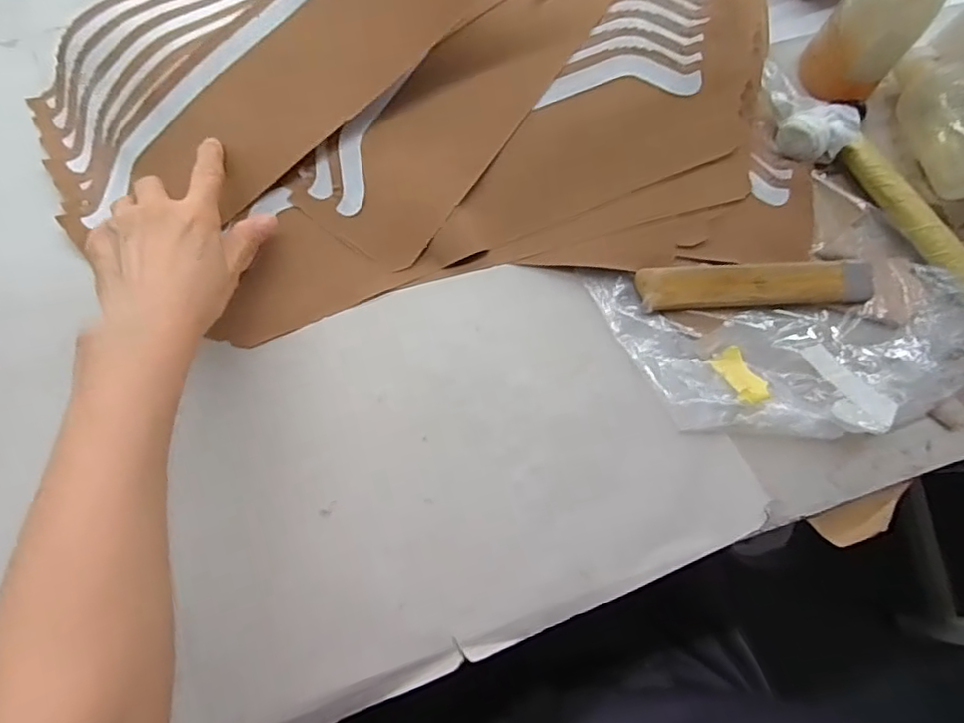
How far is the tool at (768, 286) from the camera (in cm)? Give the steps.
Opposite edges: (637, 290), (872, 280)
Actual size parallel to the image plane ≈ 16.9 cm
Apparent size = √((872 − 637)² + (290 − 280)²) = 235 px
Focal length ≈ 600 px
Depth = focal length × actual size ÷ apparent size = 600 × 16.9 ÷ 235 = 43.1 cm
